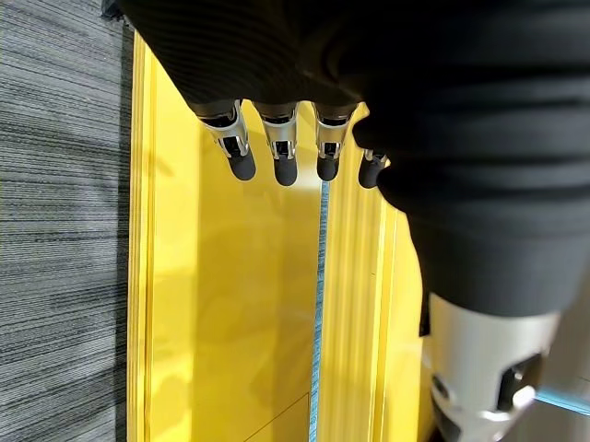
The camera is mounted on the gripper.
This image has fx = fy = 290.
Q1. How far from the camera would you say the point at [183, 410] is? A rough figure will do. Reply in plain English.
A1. Seen from the camera, the point at [183, 410] lies at a depth of 0.48 m.

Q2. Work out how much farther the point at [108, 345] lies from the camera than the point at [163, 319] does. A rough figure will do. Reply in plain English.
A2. The depth offset of the point at [108, 345] relative to the point at [163, 319] is 0.12 m.

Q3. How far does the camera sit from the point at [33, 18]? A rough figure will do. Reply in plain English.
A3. The distance from the camera to the point at [33, 18] is 0.45 m.

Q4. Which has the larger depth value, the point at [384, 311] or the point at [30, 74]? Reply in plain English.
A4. Of the pair the point at [384, 311] and the point at [30, 74], the one farther out is the point at [30, 74].

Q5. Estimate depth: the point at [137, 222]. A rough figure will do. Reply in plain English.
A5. The point at [137, 222] appears at a camera distance of 0.42 m.

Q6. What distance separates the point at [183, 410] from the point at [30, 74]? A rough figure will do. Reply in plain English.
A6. distance from the point at [183, 410] to the point at [30, 74] is roughly 0.59 m

